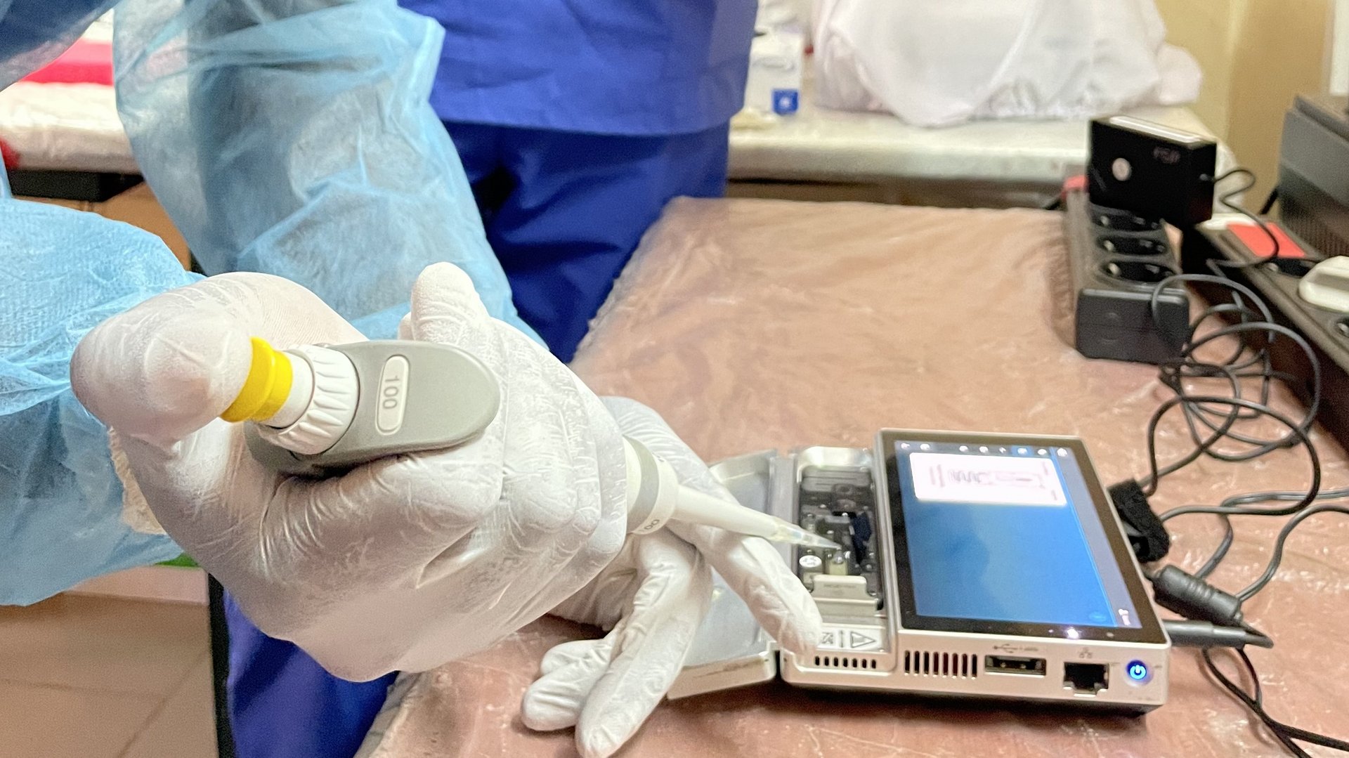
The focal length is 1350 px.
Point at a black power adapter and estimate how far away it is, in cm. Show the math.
Pixel: (1152, 170)
Opposite edges: (1090, 147), (1212, 193)
Size in pixels = sqrt((1212 - 1090)^2 + (193 - 147)^2) = 130 px
Physical size: about 6.8 cm
Depth = focal length * physical size / size in pixels = 1350 * 6.8 / 130 = 70.6 cm
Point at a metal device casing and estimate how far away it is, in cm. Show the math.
Pixel: (917, 646)
Opposite edges: (715, 472), (1161, 703)
Size in pixels = sqrt((1161 - 715)^2 + (703 - 472)^2) = 502 px
Physical size: about 15.3 cm
Depth = focal length * physical size / size in pixels = 1350 * 15.3 / 502 = 41.1 cm
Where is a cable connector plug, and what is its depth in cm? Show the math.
Pixel: (1212, 636)
Opposite edges: (1162, 624), (1272, 641)
Size in pixels = sqrt((1272 - 1162)^2 + (641 - 624)^2) = 111 px
Physical size: about 3.6 cm
Depth = focal length * physical size / size in pixels = 1350 * 3.6 / 111 = 43.8 cm
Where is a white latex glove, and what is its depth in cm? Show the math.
Pixel: (375, 515)
Opposite edges: (72, 374), (610, 560)
Size in pixels = sqrt((610 - 72)^2 + (560 - 374)^2) = 569 px
Physical size: about 14.2 cm
Depth = focal length * physical size / size in pixels = 1350 * 14.2 / 569 = 33.7 cm
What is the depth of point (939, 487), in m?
0.477
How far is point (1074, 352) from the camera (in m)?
0.630
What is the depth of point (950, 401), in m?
0.585
